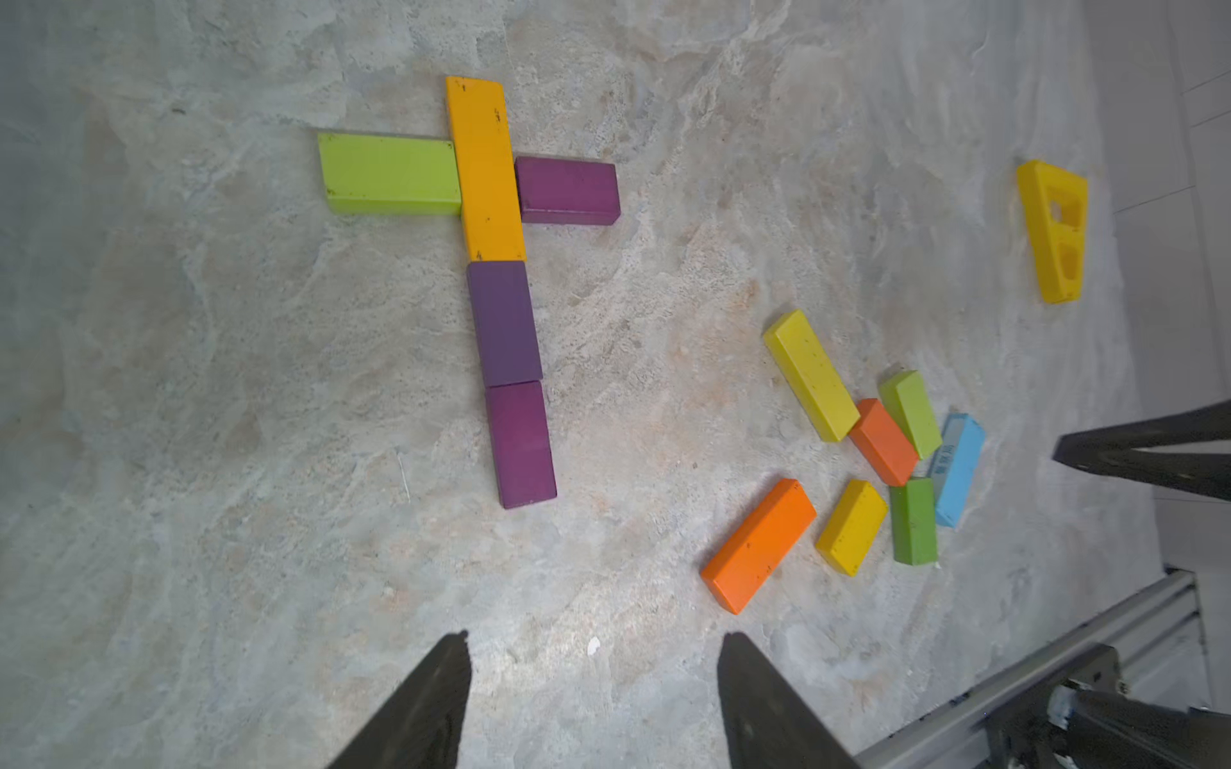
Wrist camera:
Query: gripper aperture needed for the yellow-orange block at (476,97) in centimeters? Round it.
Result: My estimate is 3 cm.
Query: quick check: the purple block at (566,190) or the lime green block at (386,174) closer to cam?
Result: That's the lime green block.
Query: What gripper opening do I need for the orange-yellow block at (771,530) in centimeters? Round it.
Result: The orange-yellow block at (771,530): about 3 cm.
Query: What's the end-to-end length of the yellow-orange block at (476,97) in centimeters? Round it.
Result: It comes to about 9 cm.
